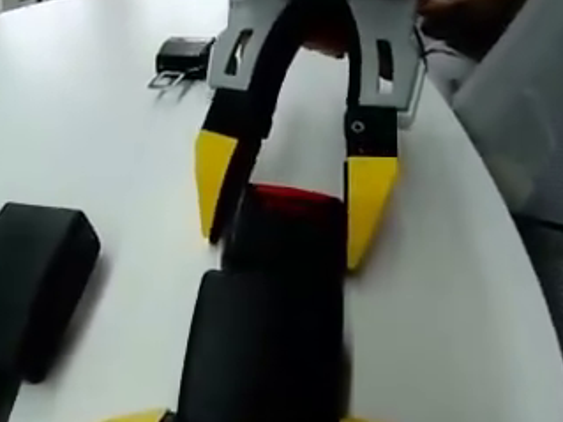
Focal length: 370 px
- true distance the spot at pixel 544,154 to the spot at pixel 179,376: 27 cm.
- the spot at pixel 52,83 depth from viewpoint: 28 cm.
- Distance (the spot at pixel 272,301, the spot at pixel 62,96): 26 cm.
